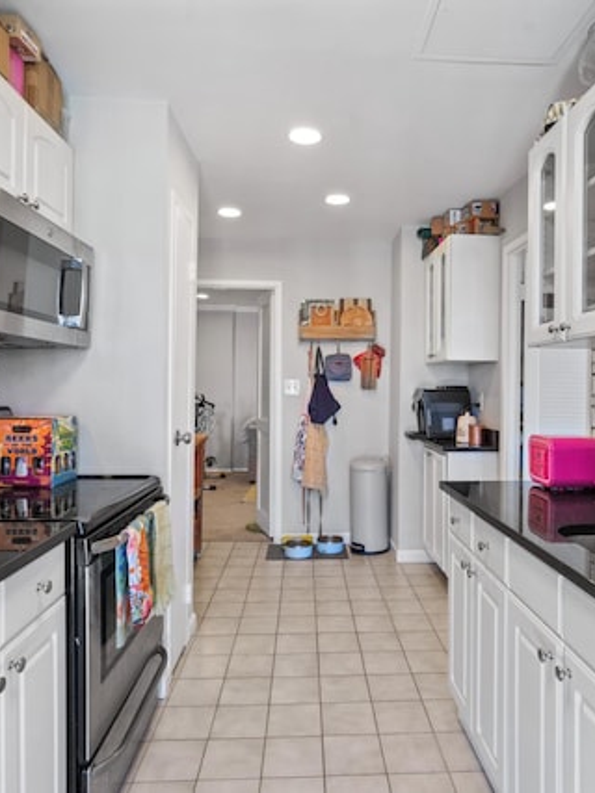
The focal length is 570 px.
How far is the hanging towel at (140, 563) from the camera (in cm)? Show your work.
Endpoints: (137, 518), (142, 624)
Real size: about 33.3 cm
Apparent size = sqrt((142 - 137)^2 + (624 - 518)^2) = 106 px
Distance = focal length * real size / apparent size = 570 * 33.3 / 106 = 179.1 cm
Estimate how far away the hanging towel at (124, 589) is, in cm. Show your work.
Endpoints: (123, 531), (122, 647)
Real size: about 34.7 cm
Apparent size = sqrt((123 - 122)^2 + (647 - 531)^2) = 116 px
Distance = focal length * real size / apparent size = 570 * 34.7 / 116 = 170.5 cm
